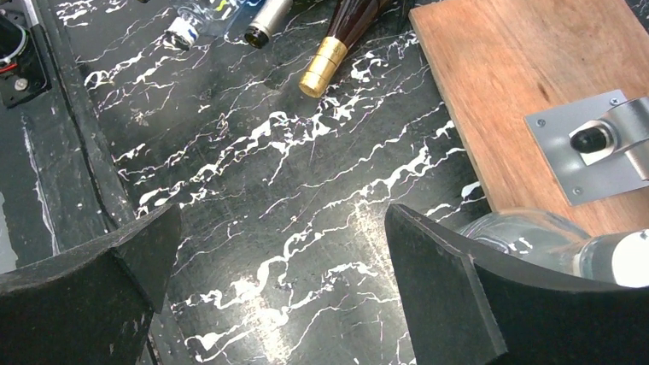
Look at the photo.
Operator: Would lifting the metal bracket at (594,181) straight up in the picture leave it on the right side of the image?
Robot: yes
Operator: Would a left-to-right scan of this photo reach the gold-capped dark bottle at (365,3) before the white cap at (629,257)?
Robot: yes
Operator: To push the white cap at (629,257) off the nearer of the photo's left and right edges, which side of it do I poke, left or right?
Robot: left
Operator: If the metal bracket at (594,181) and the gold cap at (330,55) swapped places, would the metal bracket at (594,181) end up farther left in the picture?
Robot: yes
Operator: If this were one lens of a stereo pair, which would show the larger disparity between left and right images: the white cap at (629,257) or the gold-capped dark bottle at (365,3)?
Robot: the white cap
